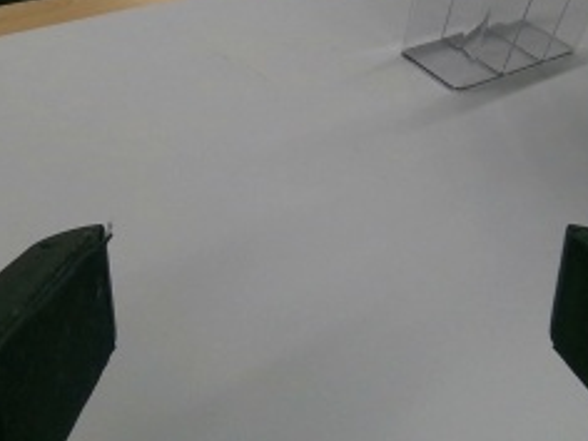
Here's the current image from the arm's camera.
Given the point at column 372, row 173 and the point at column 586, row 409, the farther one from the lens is the point at column 372, row 173.
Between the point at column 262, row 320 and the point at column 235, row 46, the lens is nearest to the point at column 262, row 320.
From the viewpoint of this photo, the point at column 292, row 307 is 9.0 in away.
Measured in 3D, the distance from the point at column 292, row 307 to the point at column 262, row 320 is 0.6 in.
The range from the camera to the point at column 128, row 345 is 8.3 in.
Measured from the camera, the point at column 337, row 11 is 16.8 in away.
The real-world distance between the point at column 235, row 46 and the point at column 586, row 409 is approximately 11.8 in.
